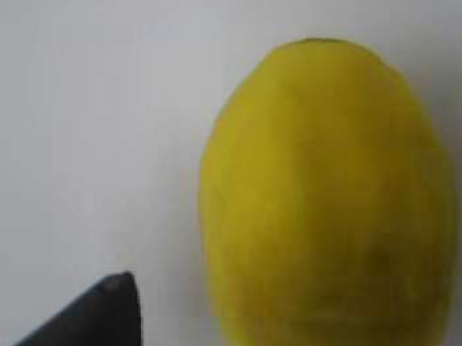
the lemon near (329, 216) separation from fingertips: 2.8 centimetres
